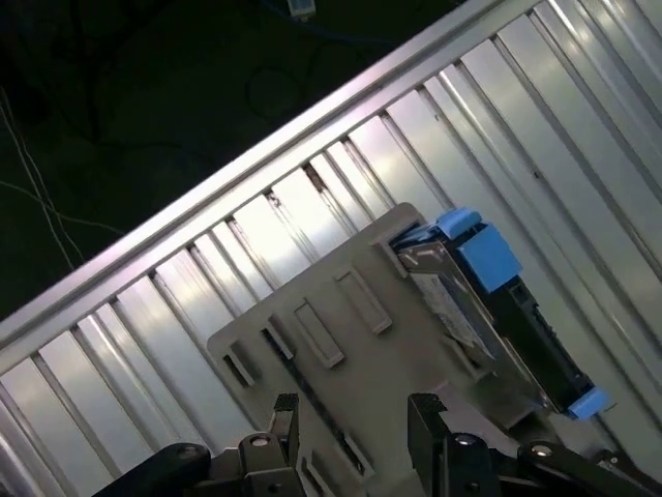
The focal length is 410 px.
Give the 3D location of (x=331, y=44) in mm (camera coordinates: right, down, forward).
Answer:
(9, -608, 1189)

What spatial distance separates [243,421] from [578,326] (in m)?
0.296

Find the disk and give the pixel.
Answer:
[460, 316]

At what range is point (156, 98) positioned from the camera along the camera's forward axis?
46.43 inches

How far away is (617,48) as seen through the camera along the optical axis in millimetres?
357

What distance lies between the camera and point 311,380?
1.103 ft

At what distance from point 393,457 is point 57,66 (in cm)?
138.3

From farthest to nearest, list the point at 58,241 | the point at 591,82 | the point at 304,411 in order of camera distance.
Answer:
1. the point at 58,241
2. the point at 591,82
3. the point at 304,411

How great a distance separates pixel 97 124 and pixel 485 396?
49.55 inches

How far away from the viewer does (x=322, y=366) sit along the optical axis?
33.6 cm

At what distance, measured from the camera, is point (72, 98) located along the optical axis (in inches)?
46.36

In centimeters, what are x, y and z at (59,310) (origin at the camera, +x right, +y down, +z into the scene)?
(-23.1, 4.9, 34.9)

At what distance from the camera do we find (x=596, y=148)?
353 millimetres

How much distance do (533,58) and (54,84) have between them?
4.312ft

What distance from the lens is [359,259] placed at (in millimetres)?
340

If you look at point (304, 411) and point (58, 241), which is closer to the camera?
point (304, 411)

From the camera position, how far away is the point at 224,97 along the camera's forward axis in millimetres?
1182

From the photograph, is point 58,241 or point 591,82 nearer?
point 591,82
